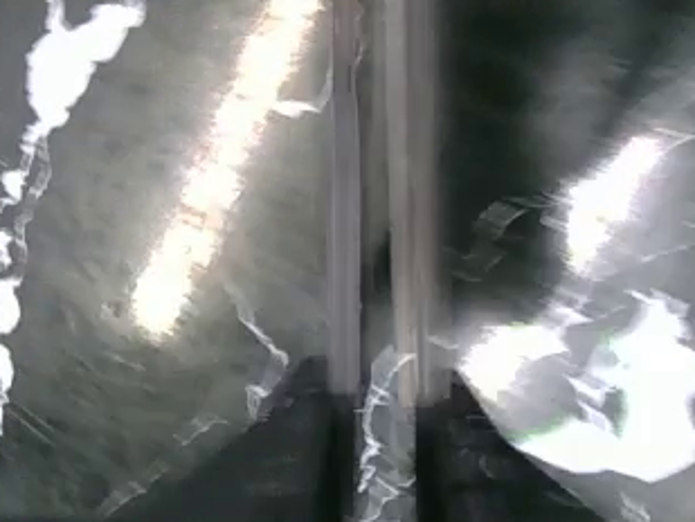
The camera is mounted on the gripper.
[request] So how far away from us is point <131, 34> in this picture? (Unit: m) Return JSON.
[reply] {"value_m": 0.158}
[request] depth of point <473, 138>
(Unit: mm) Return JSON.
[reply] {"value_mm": 156}
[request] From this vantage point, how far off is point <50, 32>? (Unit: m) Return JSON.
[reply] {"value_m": 0.160}
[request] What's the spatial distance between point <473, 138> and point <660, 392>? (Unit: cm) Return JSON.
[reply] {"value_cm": 6.3}
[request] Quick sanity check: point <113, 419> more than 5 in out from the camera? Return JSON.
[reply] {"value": true}
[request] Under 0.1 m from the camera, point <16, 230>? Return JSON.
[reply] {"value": false}
